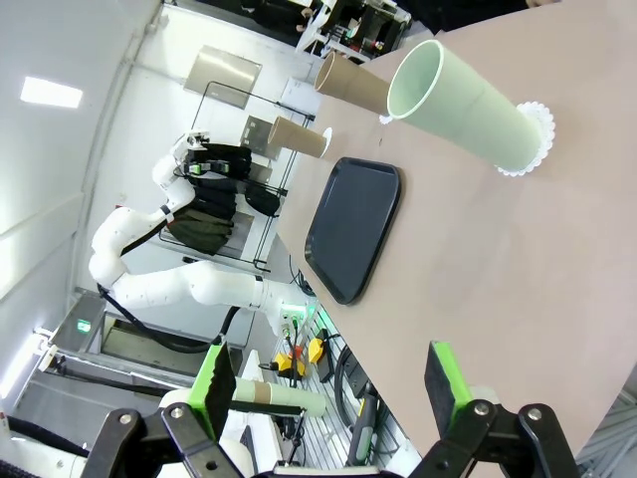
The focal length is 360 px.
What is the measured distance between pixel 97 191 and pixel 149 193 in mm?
708

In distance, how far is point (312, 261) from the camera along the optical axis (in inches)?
33.30

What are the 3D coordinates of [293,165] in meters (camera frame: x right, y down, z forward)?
(-0.327, -1.028, 4.421)

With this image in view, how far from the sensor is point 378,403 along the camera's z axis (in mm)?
666

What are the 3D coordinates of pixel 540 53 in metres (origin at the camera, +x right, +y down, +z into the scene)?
(0.275, -0.242, 0.342)

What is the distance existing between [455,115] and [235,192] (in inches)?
157.22

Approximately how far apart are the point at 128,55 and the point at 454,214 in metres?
4.36

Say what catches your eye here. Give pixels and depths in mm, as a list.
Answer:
- mint cup [462,102]: 284 mm

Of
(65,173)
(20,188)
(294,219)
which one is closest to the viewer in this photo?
(294,219)

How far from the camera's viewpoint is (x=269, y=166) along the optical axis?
14.244ft

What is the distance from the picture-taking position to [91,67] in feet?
8.51

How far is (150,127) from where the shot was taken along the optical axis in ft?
12.60

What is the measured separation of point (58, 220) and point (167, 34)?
2.52m

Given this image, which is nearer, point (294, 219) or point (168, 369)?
point (294, 219)

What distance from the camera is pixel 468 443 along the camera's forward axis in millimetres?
80

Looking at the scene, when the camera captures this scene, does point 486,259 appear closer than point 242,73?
Yes

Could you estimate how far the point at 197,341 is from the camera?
4549 millimetres

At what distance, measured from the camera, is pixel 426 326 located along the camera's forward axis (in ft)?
1.44
